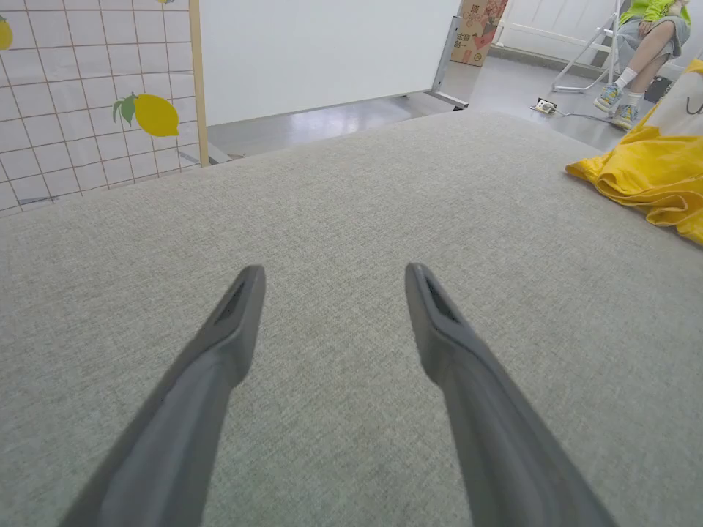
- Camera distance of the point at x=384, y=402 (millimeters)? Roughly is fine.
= 148
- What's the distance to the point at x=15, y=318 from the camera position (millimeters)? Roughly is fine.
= 139
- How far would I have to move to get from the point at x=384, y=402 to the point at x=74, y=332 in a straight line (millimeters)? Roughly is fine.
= 133
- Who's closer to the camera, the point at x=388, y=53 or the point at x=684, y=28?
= point at x=388, y=53
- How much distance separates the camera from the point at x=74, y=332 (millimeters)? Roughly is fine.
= 140
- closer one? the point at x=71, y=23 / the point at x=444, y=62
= point at x=71, y=23
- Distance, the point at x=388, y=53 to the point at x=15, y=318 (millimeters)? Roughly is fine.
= 1384
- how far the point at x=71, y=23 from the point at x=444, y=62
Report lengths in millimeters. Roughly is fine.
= 1416
